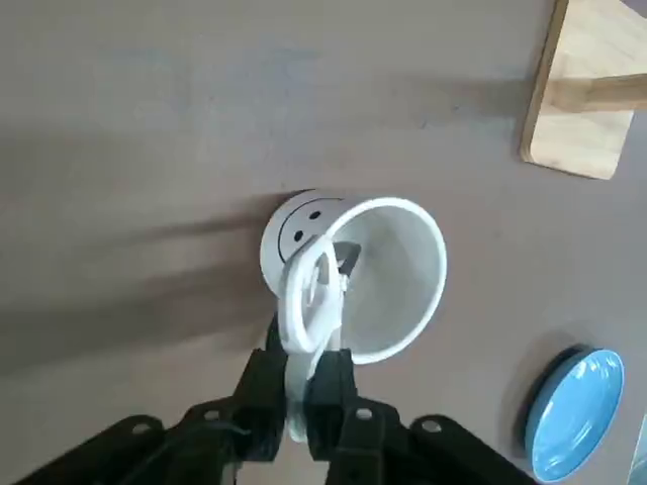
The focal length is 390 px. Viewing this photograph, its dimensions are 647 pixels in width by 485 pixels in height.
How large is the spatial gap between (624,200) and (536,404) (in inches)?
10.99

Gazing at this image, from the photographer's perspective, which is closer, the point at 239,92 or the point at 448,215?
the point at 239,92

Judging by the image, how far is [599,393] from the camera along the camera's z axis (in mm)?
561

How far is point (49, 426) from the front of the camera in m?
0.235

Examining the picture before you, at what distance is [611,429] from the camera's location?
64.5 cm

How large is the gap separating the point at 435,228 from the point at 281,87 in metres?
0.133

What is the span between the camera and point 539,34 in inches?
13.67

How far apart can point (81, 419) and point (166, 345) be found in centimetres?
6.7

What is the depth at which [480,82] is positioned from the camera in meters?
0.329

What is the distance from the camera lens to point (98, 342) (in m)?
0.237

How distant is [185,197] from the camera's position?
0.241 metres

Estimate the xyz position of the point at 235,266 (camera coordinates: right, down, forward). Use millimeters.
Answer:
(-62, 13, 267)

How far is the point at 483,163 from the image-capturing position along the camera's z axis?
13.96 inches

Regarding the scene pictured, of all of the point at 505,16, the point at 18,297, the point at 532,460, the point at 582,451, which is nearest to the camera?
the point at 18,297

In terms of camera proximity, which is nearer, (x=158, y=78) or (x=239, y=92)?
(x=158, y=78)

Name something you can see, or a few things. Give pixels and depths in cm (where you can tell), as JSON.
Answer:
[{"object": "black edged scissors", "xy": [308, 297]}, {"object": "white mug", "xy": [378, 278], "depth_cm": 27.4}]

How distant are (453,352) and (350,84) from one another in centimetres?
28.0

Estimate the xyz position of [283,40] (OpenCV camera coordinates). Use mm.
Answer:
(-27, -130, 245)
